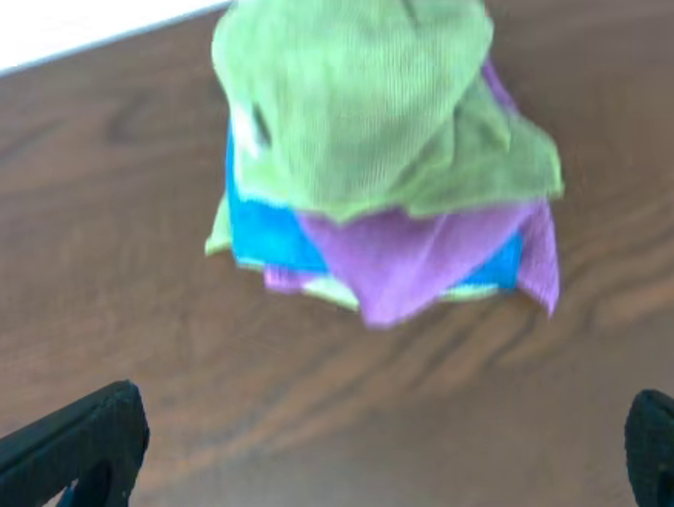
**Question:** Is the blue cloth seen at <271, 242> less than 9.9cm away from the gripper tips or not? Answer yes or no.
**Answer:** no

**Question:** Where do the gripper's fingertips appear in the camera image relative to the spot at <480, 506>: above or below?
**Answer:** above

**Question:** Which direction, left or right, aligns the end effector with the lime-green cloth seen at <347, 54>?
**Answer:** left

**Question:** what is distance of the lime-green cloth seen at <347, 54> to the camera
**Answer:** roughly 24.1cm

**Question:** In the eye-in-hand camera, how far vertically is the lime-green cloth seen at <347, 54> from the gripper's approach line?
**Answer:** up: 5.4cm

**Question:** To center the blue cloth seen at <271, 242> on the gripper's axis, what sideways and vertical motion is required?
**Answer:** left: 7.0cm, then down: 5.8cm

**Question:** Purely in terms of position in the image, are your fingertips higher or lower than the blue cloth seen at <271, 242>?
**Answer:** lower

